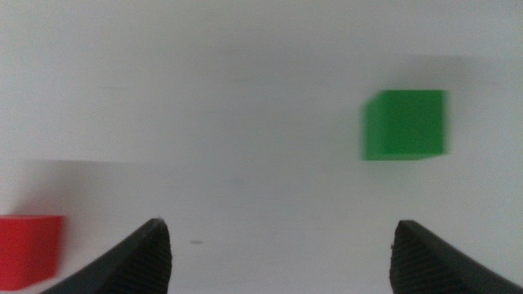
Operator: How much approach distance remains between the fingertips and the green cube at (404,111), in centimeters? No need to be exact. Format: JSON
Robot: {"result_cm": 17}
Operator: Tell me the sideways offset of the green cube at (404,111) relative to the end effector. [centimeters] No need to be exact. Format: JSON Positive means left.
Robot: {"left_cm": -10}
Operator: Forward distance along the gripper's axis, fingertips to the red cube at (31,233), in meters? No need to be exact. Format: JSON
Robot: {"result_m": 0.12}
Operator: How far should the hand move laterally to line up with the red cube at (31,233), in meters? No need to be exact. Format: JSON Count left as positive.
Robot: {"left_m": 0.17}
